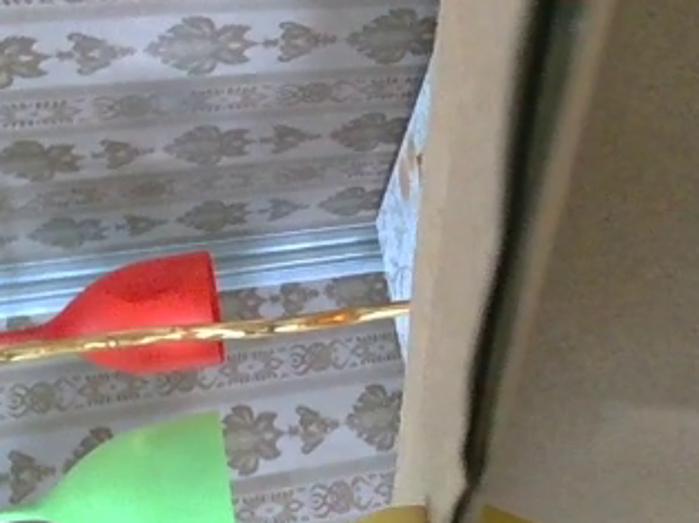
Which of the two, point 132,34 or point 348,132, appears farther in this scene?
point 348,132

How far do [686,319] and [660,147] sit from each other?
0.097 feet

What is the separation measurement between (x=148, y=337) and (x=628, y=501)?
42.4cm

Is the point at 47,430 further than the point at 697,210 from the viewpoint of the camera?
Yes

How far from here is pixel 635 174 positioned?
105 millimetres

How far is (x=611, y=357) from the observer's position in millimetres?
123

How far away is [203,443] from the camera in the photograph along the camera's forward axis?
547 millimetres

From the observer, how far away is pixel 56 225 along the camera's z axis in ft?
2.69

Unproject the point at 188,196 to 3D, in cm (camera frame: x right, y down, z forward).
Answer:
(-14.7, -6.0, 81.1)

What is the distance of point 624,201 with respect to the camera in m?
0.11

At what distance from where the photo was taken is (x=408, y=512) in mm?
87

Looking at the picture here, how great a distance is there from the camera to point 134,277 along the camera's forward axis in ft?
1.96

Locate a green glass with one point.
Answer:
(139,490)

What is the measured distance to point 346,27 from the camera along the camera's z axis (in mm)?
597

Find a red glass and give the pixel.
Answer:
(128,314)

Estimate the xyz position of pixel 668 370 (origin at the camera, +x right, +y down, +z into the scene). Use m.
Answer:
(0.047, 0.016, 0.126)

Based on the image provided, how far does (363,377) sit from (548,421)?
78.2 cm

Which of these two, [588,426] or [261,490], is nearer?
[588,426]

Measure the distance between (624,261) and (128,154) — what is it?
25.45 inches
